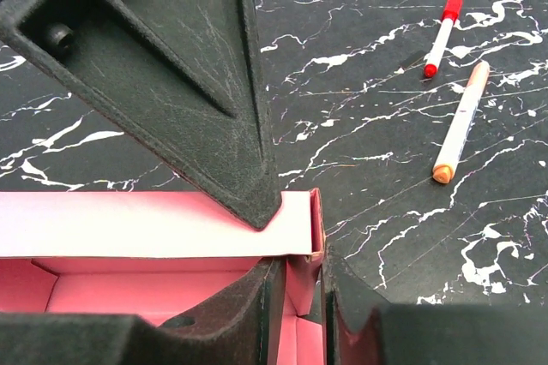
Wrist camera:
> Would the orange-tipped marker near x=449, y=154 sit on the left once the photo is rotated through 180 degrees?
yes
> Which half, top or bottom, does the orange-tipped marker near x=449, y=154 occupy after the frame is given a three-quarter turn clockwise?
top
> Say someone nudges the red-capped marker near x=449, y=16 straight toward the middle of the picture. Would it slide right or left?
left
> Viewing this photo on a small screen that starts at the top and scrolls down, which of the red-capped marker near x=449, y=16 or the orange-tipped marker near x=449, y=154 comes into view last?
the orange-tipped marker
